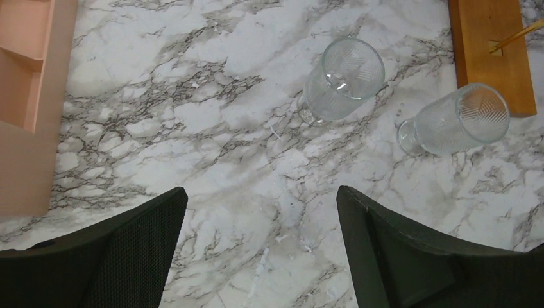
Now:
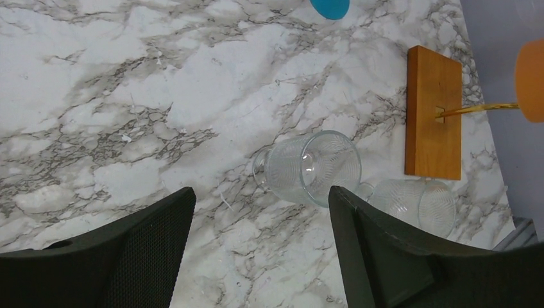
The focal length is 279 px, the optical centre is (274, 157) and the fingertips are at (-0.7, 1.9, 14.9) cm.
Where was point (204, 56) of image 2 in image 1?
[249, 21]
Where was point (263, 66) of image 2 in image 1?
[299, 24]
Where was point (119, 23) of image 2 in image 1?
[187, 6]
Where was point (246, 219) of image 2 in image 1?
[295, 149]
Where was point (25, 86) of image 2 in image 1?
[131, 54]
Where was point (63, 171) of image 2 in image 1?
[154, 108]
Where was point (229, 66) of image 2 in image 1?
[270, 27]
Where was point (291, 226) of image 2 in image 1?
[338, 157]
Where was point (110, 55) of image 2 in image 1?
[182, 28]
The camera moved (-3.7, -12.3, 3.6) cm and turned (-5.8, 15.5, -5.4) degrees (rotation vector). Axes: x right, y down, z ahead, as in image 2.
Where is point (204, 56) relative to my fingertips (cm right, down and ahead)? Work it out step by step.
Same point in image 1: (249, 21)
Lens distortion: small
Without the rotation = (249, 21) rotated by (5.8, -15.5, 5.4) degrees = (181, -31)
Parallax in y = -31 − 56 = -87 px
Pixels from centre = -31 − 157 = -188 px
Depth = (focal length × move down − pixels from centre × move ahead) ÷ parallax = (279 × (-12.3) − (-188) × 3.6) ÷ (-87) = (-3431.7 − (-676.8)) ÷ (-87) = -2754.9 ÷ (-87) = 31.7 cm
Right of the camera = (x − centre x) × depth ÷ focal length = (204 − 274) × 31.7 ÷ 279 = -8.0 cm
Down from the camera = (y − centre y) × depth ÷ focal length = (56 − 157) × 31.7 ÷ 279 = -11.5 cm
From the fingertips = (right, down, depth) − fingertips = (-8.0, -11.5, 31.7) − (-0.7, 1.9, 14.9) = (-7.3, -13.4, 16.8) cm
If I closed now, would that point be between the fingertips? no
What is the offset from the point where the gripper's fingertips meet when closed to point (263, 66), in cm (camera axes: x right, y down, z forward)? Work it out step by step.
Same point in image 1: (299, 24)
Lens distortion: small
Without the rotation = (299, 24) rotated by (5.8, -15.5, 5.4) degrees = (237, -14)
Parallax in y = -14 − 66 = -80 px
Pixels from centre = -14 − 157 = -171 px
Depth = (focal length × move down − pixels from centre × move ahead) ÷ parallax = (279 × (-12.3) − (-171) × 3.6) ÷ (-80) = (-3431.7 − (-615.6)) ÷ (-80) = -2816.1 ÷ (-80) = 35.2 cm
Right of the camera = (x − centre x) × depth ÷ focal length = (263 − 274) × 35.2 ÷ 279 = -1.4 cm
Down from the camera = (y − centre y) × depth ÷ focal length = (66 − 157) × 35.2 ÷ 279 = -11.5 cm
From the fingertips = (right, down, depth) − fingertips = (-1.4, -11.5, 35.2) − (-0.7, 1.9, 14.9) = (-0.7, -13.4, 20.3) cm
If I closed now, would that point be between the fingertips? no
